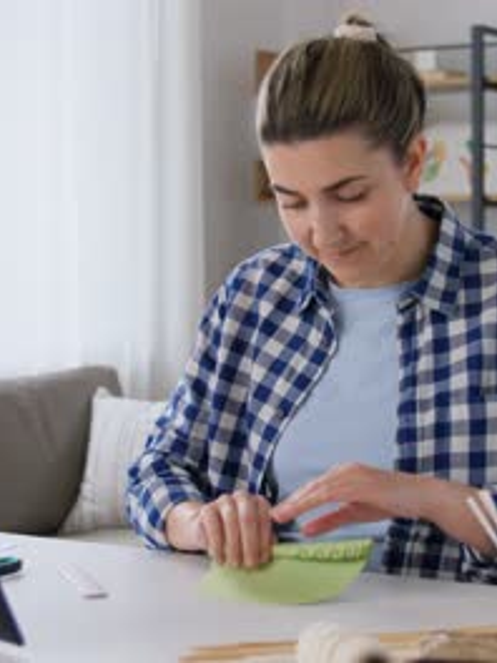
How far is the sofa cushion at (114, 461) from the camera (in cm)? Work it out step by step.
Endpoints: (128, 397), (96, 531)
Physical size ~ 35.7 cm
Apparent size = sqrt((128 - 96)**2 + (531 - 397)**2) = 138 px
Focal length ~ 1680 px
Distance = focal length * physical size / apparent size = 1680 * 35.7 / 138 = 434.6 cm
